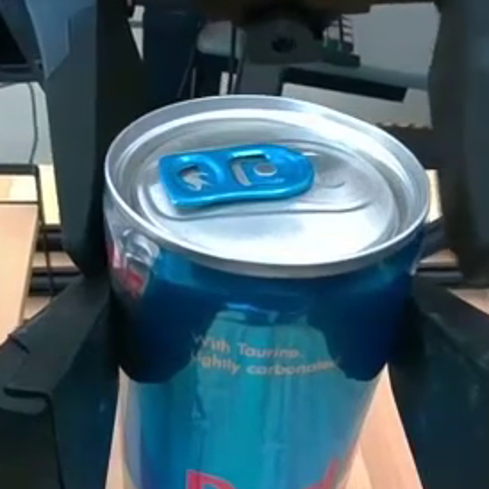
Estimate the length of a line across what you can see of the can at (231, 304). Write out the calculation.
Real span: about 4.4 cm
Endpoints: (116, 304), (406, 304)
Span in pixels = 406 - 116 = 290 px
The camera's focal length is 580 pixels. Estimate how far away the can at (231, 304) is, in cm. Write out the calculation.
Depth = focal length * real span / span in pixels = 580 * 4.4 / 290 = 8.8 cm
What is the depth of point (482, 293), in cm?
57.9
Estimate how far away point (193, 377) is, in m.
0.09
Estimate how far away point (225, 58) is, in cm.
76.7
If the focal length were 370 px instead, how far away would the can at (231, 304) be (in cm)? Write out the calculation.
Depth = focal length * real span / span in pixels = 370 * 4.4 / 290 = 5.6 cm
